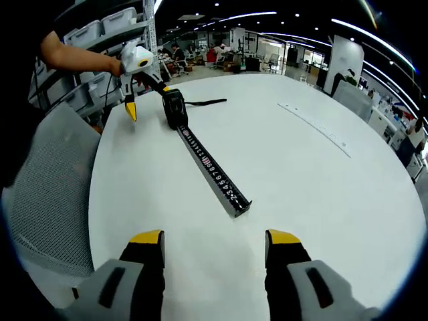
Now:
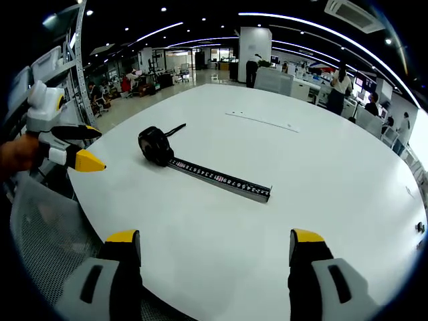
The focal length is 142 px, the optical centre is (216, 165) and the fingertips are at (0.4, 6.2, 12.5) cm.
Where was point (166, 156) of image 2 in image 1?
[178, 120]
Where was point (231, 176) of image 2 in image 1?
[218, 165]
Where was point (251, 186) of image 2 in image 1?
[230, 187]
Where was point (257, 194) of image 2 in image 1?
[229, 201]
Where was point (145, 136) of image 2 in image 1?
[164, 95]
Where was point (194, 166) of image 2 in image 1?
[194, 138]
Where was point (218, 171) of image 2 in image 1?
[210, 153]
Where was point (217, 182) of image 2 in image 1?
[201, 163]
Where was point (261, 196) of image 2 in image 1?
[232, 207]
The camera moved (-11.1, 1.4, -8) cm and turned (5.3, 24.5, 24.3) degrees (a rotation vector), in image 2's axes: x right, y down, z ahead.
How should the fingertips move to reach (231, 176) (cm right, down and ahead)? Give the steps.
Same point in image 1: (218, 165)
Lens distortion: small
Without the rotation = (218, 165) rotated by (-5.3, -24.5, -24.3) degrees = (158, 191)
Disparity in x = 158 - 231 = -73 px
Pixels from centre = 158 - 216 = -58 px
Depth = (focal length · move right - pixels from centre · move ahead) / disparity = (142 · (-11.1) - (-58) · (-8)) / (-73) = (-1576.2 - 464) / (-73) = -2040.2 / (-73) = 27.9 cm
Right of the camera = (x - centre x) · depth / focal length = (231 - 216) · 27.9 / 142 = 2.9 cm
Down from the camera = (y - centre y) · depth / focal length = (176 - 165) · 27.9 / 142 = 2.2 cm
Offset = (right, down, depth) - fingertips = (2.9, 2.2, 27.9) - (0.4, 6.2, 12.5) = (2.5, -4.0, 15.4) cm
Would the fingertips close on that exact spot? no
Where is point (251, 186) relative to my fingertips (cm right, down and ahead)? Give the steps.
Same point in image 1: (230, 187)
Lens distortion: small
Without the rotation = (230, 187) rotated by (-5.3, -24.5, -24.3) degrees = (181, 207)
Disparity in x = 181 - 251 = -70 px
Pixels from centre = 181 - 216 = -35 px
Depth = (focal length · move right - pixels from centre · move ahead) / disparity = (142 · (-11.1) - (-35) · (-8)) / (-70) = (-1576.2 - 280) / (-70) = -1856.2 / (-70) = 26.5 cm
Right of the camera ≈ 6.8 cm
Down from the camera ≈ 4.1 cm
Offset = (right, down, depth) - fingertips = (6.8, 4.1, 26.5) - (0.4, 6.2, 12.5) = (6.4, -2.1, 14.0) cm
Would the fingertips close on that exact spot? no
